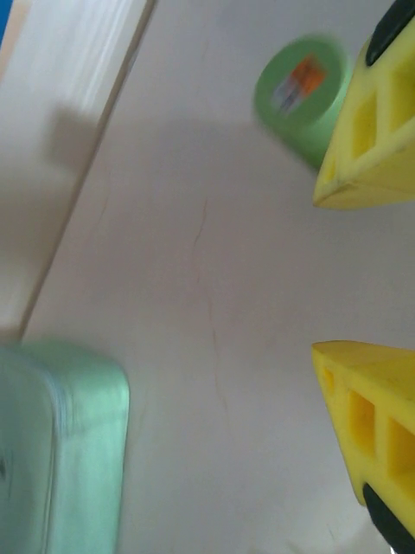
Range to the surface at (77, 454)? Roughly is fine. around 0.34 m
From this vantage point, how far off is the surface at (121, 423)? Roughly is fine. around 0.37 m
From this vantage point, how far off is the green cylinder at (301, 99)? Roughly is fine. around 0.16 m
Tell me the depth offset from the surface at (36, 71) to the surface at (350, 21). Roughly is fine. around -0.14 m
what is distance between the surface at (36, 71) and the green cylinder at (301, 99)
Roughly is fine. around 0.38 m
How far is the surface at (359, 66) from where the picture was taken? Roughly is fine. around 0.07 m
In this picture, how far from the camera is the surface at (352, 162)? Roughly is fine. around 0.07 m
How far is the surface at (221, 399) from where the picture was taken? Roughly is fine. around 0.31 m
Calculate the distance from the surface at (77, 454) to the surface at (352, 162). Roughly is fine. around 0.37 m
